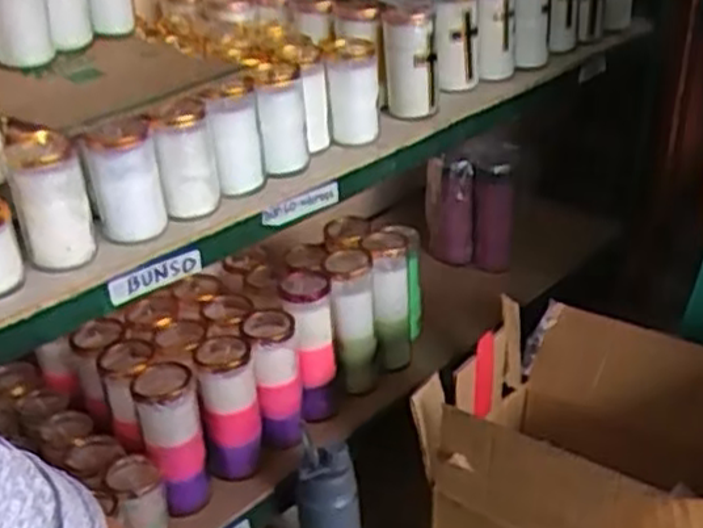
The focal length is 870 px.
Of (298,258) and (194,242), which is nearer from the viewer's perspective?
(194,242)

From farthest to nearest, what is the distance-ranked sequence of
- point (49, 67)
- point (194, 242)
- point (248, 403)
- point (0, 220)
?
point (248, 403) > point (49, 67) > point (194, 242) > point (0, 220)

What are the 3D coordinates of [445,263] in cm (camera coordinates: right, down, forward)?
(19.0, -0.1, 175.0)

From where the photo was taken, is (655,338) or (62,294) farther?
(655,338)

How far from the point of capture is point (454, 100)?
1.343m

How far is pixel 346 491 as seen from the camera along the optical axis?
3.632 ft

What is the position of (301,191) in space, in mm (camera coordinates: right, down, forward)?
(-61, -88, 1054)

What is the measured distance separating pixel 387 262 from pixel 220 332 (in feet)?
0.962

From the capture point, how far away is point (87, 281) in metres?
0.849

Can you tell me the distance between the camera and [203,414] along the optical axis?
113.5cm

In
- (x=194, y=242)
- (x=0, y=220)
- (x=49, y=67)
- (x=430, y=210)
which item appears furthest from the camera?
(x=430, y=210)

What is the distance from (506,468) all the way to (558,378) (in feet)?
0.977

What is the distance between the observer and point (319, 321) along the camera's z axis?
1234mm

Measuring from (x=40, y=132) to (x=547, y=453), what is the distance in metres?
0.642

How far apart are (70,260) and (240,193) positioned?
0.215 m

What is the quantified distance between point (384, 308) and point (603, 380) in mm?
351

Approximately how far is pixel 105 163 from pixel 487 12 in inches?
27.74

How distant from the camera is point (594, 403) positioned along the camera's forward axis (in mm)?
1248

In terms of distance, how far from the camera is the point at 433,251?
1.759 metres

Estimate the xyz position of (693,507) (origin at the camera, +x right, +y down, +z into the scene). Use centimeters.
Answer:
(16.2, 11.5, 40.5)

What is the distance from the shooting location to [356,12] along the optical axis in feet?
4.169

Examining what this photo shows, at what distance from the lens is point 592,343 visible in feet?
4.199
